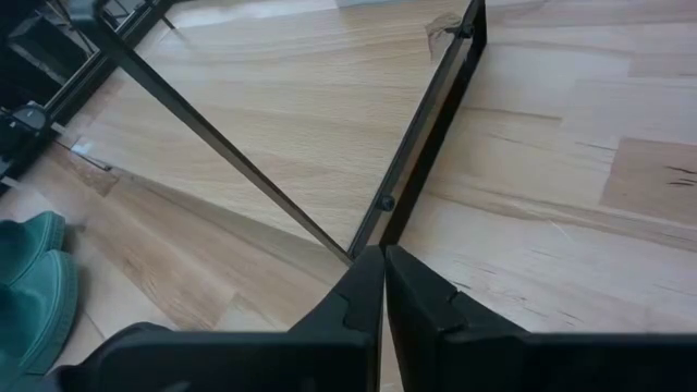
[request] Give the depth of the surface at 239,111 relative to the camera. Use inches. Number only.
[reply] 11.3
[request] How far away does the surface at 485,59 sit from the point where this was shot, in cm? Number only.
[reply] 26.1
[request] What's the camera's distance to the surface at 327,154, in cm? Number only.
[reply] 21.9
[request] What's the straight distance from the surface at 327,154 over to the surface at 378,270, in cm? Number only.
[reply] 14.2
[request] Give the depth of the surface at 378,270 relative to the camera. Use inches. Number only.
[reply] 3.4
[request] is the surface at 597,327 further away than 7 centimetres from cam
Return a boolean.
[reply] True
